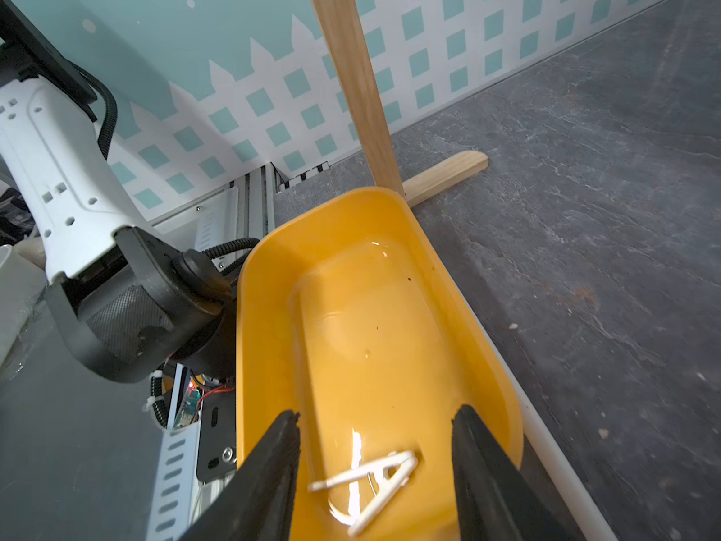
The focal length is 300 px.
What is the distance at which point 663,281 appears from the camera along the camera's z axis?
215mm

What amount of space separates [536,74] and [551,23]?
0.15 metres

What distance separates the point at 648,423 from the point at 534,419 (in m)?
0.06

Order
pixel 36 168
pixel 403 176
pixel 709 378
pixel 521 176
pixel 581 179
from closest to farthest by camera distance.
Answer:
pixel 709 378
pixel 36 168
pixel 581 179
pixel 521 176
pixel 403 176

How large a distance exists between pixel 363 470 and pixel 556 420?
13.3 cm

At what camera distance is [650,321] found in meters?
0.20

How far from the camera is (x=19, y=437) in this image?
0.35 metres

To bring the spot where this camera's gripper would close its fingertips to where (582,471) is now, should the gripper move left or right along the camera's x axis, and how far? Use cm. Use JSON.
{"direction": "right", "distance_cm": 12.9}

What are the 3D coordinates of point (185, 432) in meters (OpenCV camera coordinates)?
(-0.160, 0.138, 0.286)

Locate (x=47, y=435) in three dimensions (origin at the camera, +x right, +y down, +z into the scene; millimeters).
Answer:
(-334, 164, 340)

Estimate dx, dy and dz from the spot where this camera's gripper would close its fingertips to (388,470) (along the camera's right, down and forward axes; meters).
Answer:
(0.016, 0.082, 0.117)

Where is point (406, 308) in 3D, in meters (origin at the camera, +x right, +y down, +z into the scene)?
(0.042, 0.031, 0.271)

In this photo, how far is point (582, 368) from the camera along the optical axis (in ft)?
0.67

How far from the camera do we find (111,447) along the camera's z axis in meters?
0.30

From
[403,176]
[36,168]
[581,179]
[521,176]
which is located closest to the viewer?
[36,168]

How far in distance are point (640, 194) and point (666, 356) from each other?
0.14 meters

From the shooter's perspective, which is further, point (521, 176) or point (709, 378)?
point (521, 176)

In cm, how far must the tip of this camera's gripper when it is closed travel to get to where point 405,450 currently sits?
14.0

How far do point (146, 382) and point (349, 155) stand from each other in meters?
0.38

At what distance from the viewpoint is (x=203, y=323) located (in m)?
0.21

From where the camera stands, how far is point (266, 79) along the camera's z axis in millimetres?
419

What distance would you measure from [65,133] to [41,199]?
5.7cm

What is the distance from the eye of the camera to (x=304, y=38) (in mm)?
395

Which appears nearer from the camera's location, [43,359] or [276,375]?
[276,375]

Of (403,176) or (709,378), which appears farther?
(403,176)

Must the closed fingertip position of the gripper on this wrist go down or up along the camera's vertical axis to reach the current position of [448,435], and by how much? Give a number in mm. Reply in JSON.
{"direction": "down", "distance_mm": 58}

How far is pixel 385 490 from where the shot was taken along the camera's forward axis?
0.20 meters
